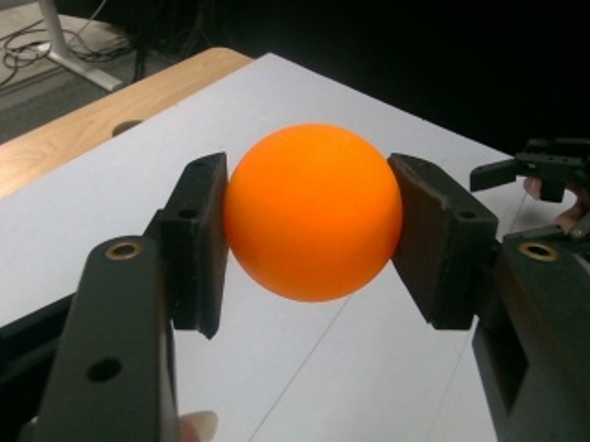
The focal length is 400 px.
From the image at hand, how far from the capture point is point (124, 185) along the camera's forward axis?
0.378 m

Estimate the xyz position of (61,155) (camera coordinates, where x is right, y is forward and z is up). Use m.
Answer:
(-0.257, 0.429, 0.072)

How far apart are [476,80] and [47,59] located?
182.2 cm

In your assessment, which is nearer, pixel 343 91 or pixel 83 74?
pixel 343 91

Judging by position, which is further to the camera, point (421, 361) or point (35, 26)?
point (35, 26)

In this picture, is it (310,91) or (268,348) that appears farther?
(310,91)

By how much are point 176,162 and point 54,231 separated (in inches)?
5.18

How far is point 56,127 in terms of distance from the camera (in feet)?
1.508

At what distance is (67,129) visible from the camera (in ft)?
1.504

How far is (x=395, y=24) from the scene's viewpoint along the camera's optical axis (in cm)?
115.2

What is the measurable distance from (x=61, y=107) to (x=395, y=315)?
5.588ft

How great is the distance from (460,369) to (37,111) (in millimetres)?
1775

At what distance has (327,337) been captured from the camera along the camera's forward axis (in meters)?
0.300

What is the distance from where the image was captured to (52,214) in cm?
34.0

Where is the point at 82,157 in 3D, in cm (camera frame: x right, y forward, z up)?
(-21.4, 39.4, 6.4)

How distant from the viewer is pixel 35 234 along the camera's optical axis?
0.324 meters

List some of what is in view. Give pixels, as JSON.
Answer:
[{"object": "ball", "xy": [312, 212]}]

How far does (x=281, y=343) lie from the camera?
29.1 cm
